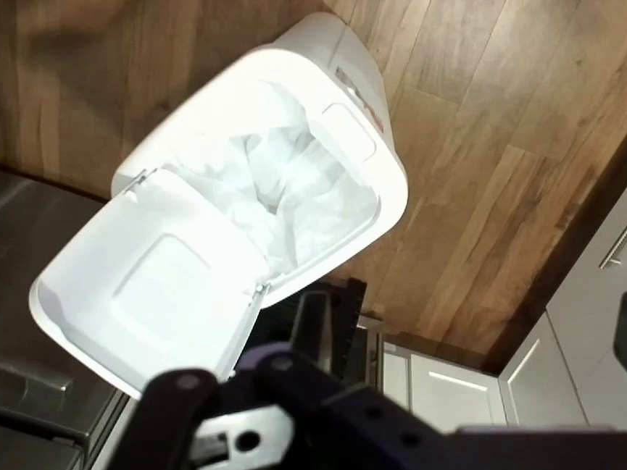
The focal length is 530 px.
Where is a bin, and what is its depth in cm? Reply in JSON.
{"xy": [384, 185], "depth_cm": 73.5}
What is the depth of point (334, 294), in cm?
151.6
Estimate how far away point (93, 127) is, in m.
1.320
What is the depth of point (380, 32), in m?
1.157
